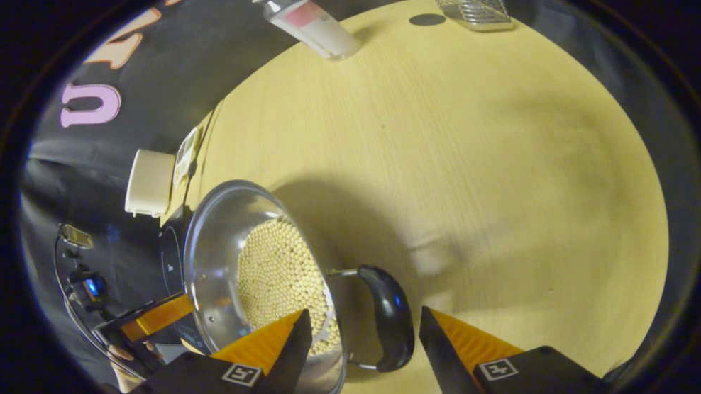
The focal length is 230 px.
How far does the pot @ x=218, y=244 lie from the point of view of this shot?
a: 14 centimeters b: 29 centimeters c: 20 centimeters
b
Find the depth of the surface at x=472, y=114.
a: 13 centimeters b: 18 centimeters
b
What's the depth to the surface at x=379, y=105?
a: 24 centimeters b: 11 centimeters
a
Taking the surface at x=521, y=360 as the closer one, how much farther is the surface at x=493, y=268?
a: 10 centimeters b: 18 centimeters
a
